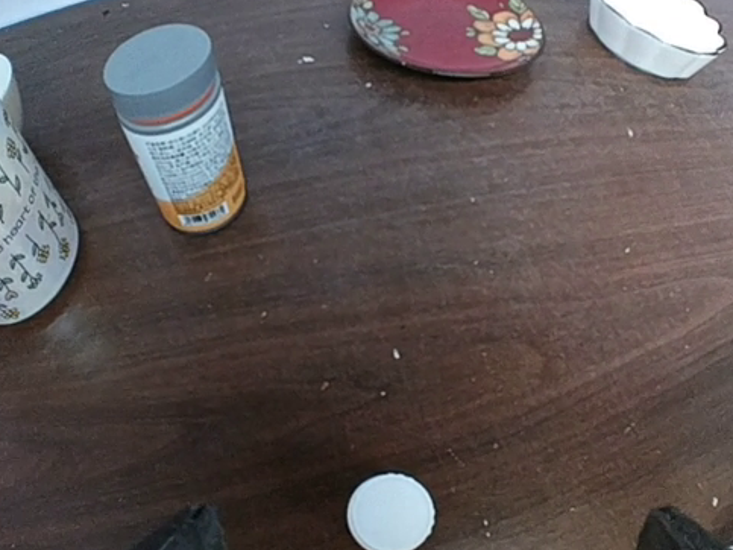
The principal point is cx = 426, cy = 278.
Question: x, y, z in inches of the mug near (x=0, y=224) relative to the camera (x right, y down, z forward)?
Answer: -7.8, -1.0, 7.0

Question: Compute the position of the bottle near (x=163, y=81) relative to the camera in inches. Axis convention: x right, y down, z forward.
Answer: -4.4, -3.2, 7.2

